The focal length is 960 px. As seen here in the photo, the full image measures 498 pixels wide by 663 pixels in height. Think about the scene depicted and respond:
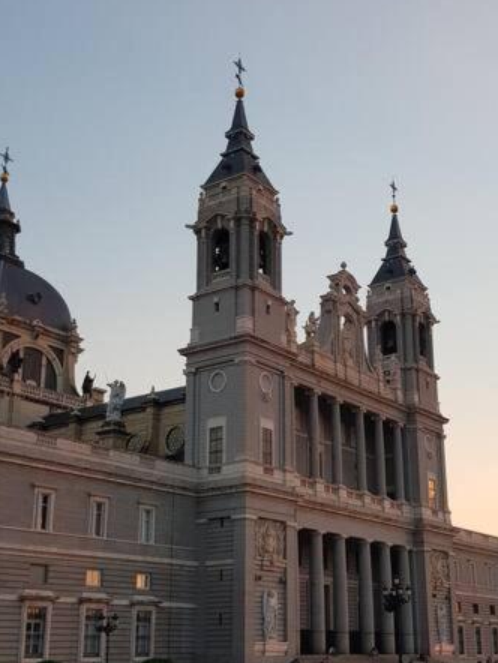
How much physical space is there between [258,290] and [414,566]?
2638 cm

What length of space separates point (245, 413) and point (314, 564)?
39.9 feet

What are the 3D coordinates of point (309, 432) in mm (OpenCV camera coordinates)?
(4120, 6872, 64466)

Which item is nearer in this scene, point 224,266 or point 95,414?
point 224,266

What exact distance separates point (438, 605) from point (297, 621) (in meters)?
19.3

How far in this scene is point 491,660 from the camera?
242ft

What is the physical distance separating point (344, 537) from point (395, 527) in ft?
25.1

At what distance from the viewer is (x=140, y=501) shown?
51539 mm

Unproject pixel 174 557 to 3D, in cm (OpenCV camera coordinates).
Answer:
(-414, 1260, 5284)

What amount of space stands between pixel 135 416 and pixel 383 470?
61.2ft

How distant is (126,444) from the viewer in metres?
67.6

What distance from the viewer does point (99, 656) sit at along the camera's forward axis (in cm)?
4663

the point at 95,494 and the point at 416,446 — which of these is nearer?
the point at 95,494

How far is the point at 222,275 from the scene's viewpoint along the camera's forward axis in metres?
59.4

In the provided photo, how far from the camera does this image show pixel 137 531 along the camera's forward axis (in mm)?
50973

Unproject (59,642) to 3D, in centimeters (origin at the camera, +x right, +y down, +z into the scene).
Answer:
(-902, 1479, 4489)

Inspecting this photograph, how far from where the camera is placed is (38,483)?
45794 millimetres

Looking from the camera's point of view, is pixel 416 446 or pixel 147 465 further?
pixel 416 446

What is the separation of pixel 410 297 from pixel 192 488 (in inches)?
1216

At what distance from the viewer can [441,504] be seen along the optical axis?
75.1 m

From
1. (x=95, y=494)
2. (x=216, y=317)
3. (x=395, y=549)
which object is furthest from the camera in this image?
(x=395, y=549)

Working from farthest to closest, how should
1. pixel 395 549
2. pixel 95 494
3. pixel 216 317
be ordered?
pixel 395 549
pixel 216 317
pixel 95 494

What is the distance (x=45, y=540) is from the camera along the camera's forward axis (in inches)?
1788
